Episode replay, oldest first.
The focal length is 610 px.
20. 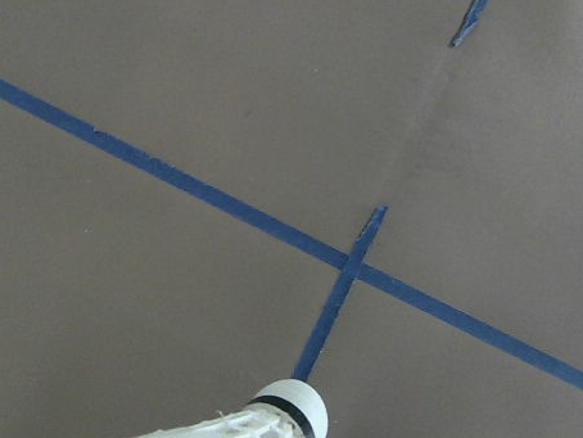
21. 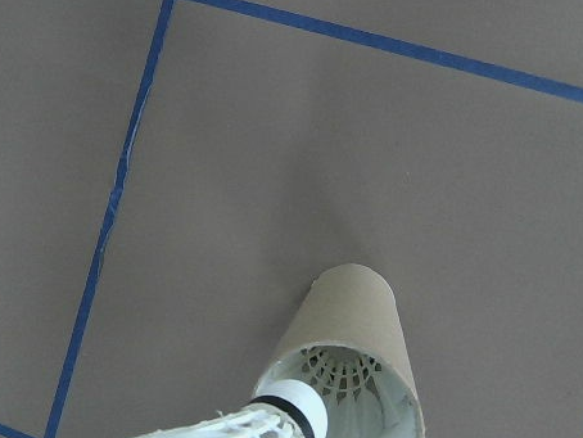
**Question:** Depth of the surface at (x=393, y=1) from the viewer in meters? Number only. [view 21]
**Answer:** 0.448

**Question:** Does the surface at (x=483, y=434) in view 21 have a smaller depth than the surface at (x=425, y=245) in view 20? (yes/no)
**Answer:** No

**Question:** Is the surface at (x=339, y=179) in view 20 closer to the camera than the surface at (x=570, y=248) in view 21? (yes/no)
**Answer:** Yes

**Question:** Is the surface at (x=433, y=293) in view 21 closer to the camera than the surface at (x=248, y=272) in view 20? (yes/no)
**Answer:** No

